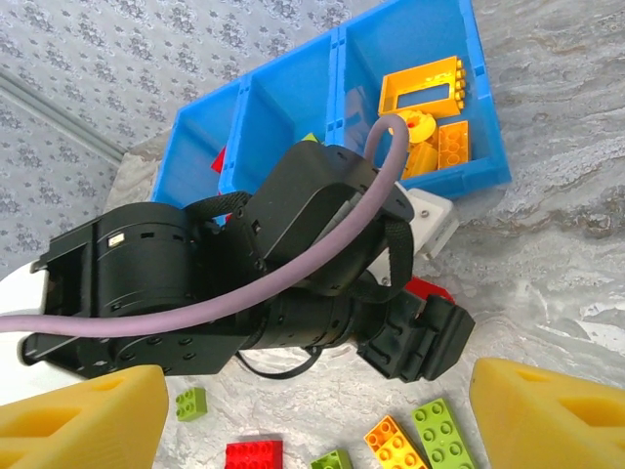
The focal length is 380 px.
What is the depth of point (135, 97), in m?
0.825
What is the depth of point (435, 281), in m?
0.392
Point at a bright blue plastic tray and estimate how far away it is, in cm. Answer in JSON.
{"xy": [319, 88], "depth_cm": 55.6}
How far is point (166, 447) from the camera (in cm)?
48.4
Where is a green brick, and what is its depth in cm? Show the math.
Pixel: (437, 427)
Endpoints: (425, 447), (459, 432)
Apparent span = √((459 - 425)² + (447 - 432)²) = 37 px
True span ≈ 3.1 cm
Depth = focal length · true span / apparent span = 380 · 3.1 / 37 = 31.8 cm
